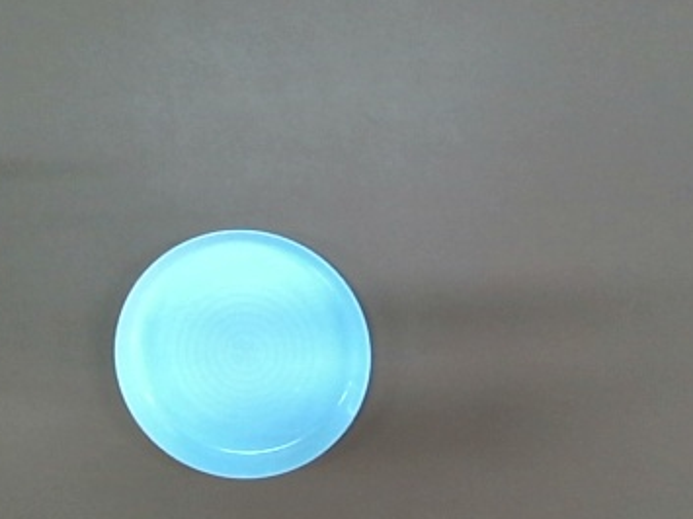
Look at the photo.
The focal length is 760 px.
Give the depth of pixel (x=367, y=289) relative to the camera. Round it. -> I'd estimate 56 cm.
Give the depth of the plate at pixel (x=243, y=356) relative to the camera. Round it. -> I'd estimate 56 cm.
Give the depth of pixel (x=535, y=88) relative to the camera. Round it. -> I'd estimate 55 cm.
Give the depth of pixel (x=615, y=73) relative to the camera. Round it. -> I'd estimate 55 cm.
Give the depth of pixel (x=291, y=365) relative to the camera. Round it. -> I'd estimate 56 cm.
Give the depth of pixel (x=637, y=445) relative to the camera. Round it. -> I'd estimate 57 cm.
